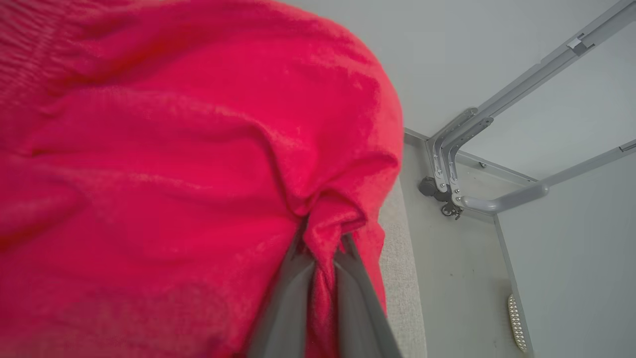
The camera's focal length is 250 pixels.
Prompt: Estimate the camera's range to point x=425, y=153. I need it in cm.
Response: About 78.4 cm from the camera.

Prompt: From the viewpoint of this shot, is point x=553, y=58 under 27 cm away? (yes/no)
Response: no

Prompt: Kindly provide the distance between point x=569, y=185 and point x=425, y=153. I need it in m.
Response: Straight line: 0.361 m.

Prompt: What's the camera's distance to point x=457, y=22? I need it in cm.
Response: Roughly 52.1 cm.

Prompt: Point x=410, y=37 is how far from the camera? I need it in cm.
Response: I'd say 55.6 cm.

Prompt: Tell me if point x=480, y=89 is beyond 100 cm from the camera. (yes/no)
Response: no

